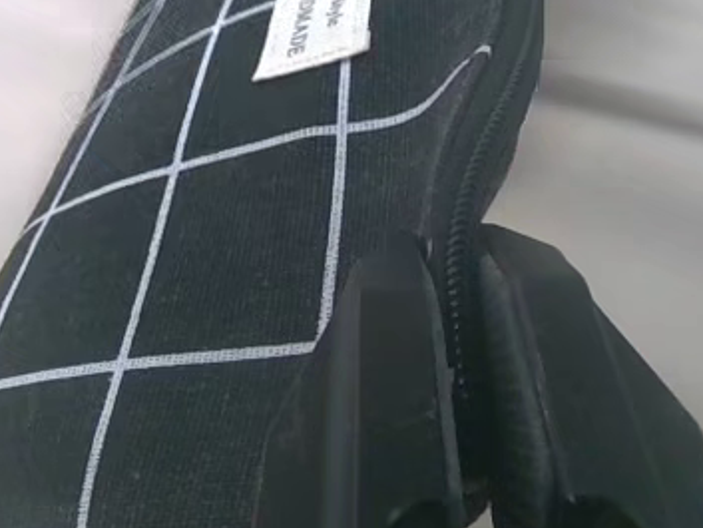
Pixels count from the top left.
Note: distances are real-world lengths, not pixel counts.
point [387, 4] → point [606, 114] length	10 centimeters
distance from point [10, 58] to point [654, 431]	24 centimeters
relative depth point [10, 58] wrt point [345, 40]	9 centimeters
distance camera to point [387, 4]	15 centimeters
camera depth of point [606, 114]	23 centimeters
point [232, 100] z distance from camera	16 centimeters
